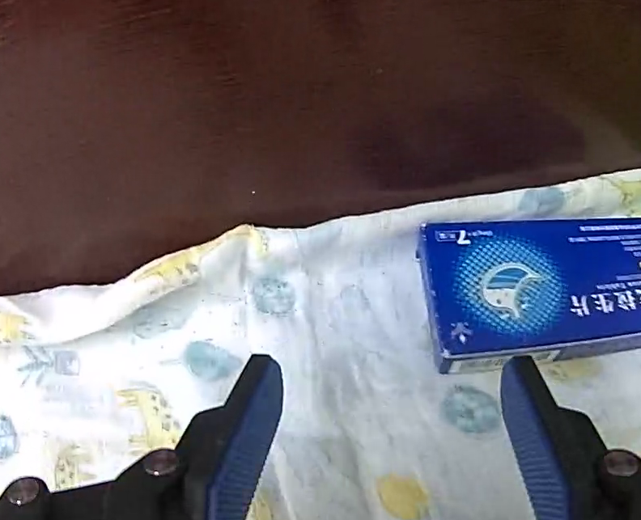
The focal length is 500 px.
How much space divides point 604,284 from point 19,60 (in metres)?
0.211

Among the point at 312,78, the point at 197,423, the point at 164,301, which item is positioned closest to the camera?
the point at 197,423

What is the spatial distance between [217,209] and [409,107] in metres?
0.075

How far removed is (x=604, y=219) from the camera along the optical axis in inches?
7.15

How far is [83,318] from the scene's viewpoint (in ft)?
0.568

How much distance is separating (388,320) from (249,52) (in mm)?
108

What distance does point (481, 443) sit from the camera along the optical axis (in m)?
0.155

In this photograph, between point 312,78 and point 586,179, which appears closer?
point 312,78

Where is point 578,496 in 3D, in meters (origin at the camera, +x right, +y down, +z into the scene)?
(0.040, 0.039, 0.066)

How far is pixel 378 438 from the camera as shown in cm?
15.9

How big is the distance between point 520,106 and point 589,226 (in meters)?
0.060

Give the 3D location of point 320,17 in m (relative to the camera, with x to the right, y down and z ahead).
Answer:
(-0.002, -0.065, 0.123)

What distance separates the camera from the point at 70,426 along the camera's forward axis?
166 mm

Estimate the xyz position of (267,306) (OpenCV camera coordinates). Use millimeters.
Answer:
(-20, 17, 186)

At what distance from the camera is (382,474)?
152 millimetres

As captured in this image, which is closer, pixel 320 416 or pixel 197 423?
pixel 197 423

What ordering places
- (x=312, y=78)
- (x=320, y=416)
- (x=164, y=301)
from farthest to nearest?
1. (x=164, y=301)
2. (x=320, y=416)
3. (x=312, y=78)

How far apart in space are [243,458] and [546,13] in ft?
0.491

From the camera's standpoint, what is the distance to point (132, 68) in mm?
124

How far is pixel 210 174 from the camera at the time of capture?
160mm

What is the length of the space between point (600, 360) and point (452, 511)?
0.083m

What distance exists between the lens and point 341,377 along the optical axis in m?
0.172

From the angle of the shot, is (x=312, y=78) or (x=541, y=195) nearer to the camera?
(x=312, y=78)
